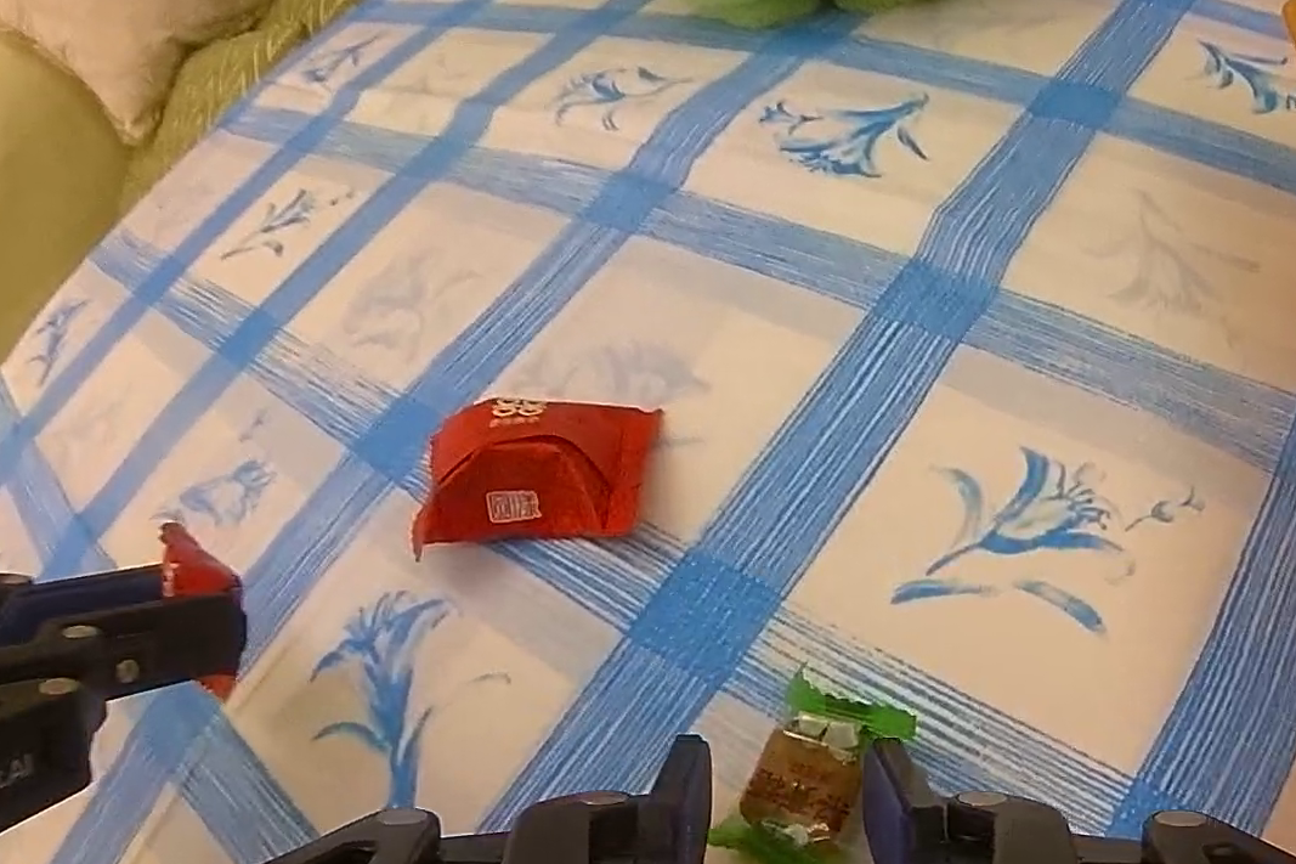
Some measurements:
If you sort the small red candy at 193,570 and the larger red packet at 518,466 by x ascending, which is at index 0, the larger red packet at 518,466 or the small red candy at 193,570?
A) the larger red packet
B) the small red candy

B

Turned upside down by a half turn, would the image show the small red candy at 193,570 in its left half?
A) yes
B) no

B

